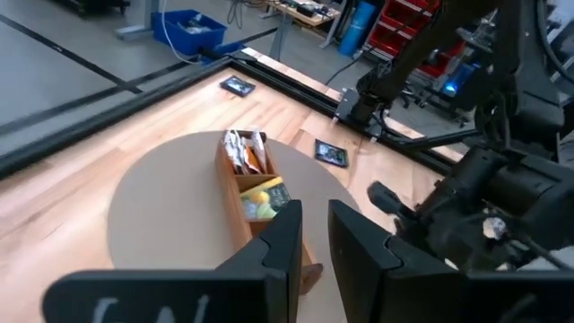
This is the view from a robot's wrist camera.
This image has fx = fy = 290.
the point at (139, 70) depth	2.139 meters.
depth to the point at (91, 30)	2.324 meters.
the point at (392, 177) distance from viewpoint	0.633 meters.
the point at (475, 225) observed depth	0.303 meters.
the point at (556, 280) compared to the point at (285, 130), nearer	The point at (556, 280).
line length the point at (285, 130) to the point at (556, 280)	0.598 meters.
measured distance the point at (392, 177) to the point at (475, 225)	0.333 meters.
